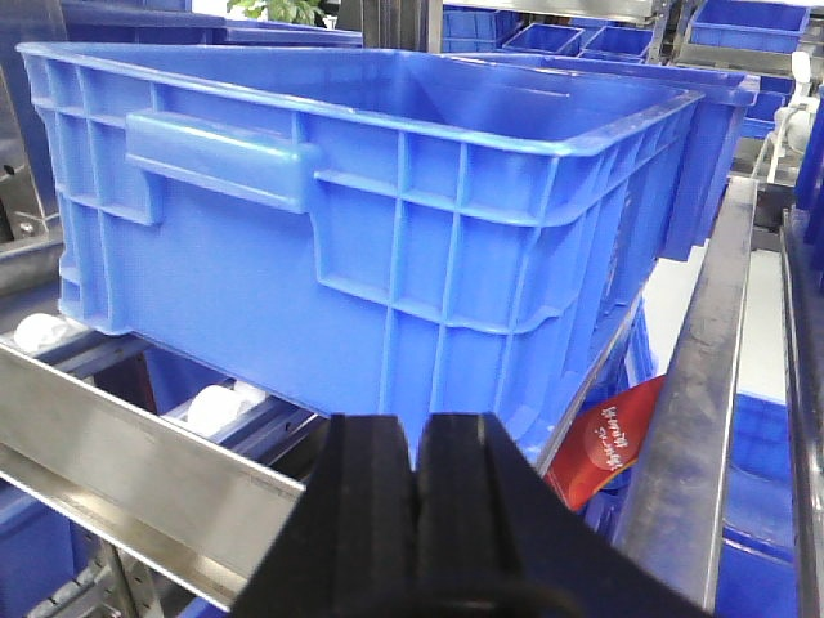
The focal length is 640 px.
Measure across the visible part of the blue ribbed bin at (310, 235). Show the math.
Physical span: about 30.8 cm
Endpoints: (61, 205), (607, 271)
Span in pixels = sqrt((607 - 61)^2 + (271 - 205)^2) = 550 px
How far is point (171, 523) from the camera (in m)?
0.297
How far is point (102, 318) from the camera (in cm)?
38.5
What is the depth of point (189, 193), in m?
0.319
